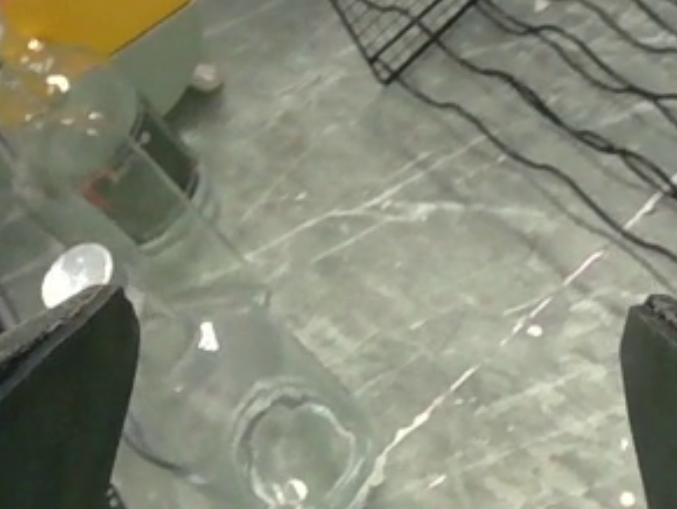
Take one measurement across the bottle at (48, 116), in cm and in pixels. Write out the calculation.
Physical size ≈ 8.4 cm
Opposite edges: (5, 154), (109, 64)
Apparent size = √((109 − 5)² + (154 − 64)²) = 138 px
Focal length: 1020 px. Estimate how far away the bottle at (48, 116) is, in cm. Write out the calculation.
Distance = focal length × physical size / apparent size = 1020 × 8.4 / 138 = 62.1 cm
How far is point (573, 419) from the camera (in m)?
0.559
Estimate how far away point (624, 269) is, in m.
0.599
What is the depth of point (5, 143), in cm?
61.4
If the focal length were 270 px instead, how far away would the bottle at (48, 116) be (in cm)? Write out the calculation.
Distance = focal length × physical size / apparent size = 270 × 8.4 / 138 = 16.4 cm
